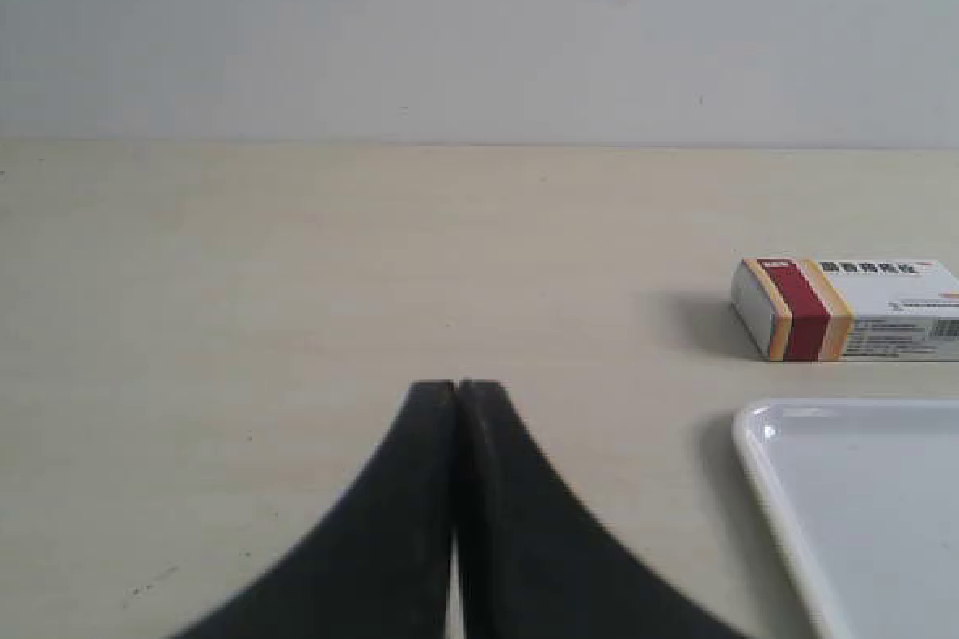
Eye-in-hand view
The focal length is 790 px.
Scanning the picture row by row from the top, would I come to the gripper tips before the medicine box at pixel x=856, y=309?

no

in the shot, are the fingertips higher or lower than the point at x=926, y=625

higher

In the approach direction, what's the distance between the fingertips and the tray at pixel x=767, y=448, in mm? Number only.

218

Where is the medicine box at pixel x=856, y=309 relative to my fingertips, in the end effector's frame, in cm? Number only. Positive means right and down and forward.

[+21.3, +12.1, +28.6]

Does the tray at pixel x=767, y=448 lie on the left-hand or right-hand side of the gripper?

right

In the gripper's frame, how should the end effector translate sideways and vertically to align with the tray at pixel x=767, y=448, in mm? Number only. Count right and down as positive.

[+145, +160]

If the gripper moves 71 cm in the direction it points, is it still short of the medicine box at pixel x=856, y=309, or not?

no

